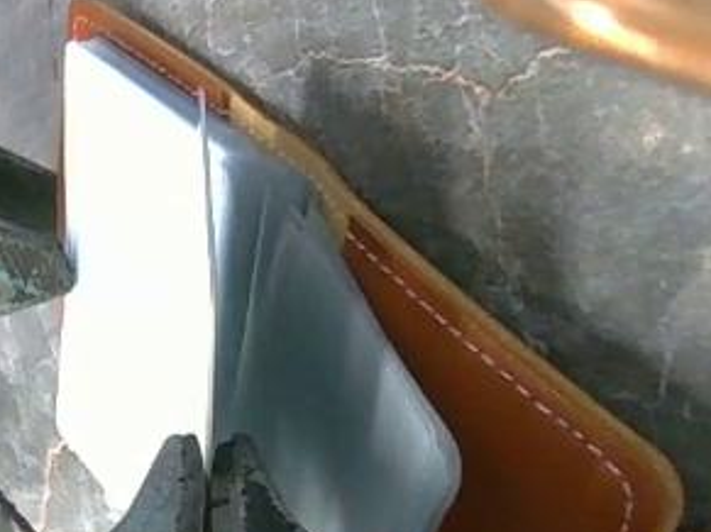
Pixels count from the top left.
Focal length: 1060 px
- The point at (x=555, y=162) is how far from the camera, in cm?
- It's roughly 12.4 cm from the lens.
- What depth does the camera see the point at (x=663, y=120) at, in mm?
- Roughly 112 mm.
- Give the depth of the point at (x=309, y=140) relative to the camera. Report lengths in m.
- Roughly 0.163 m.
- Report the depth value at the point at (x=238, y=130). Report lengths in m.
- 0.168 m or so.
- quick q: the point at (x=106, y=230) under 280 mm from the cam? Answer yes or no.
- Yes
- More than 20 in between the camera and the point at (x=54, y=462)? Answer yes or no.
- No
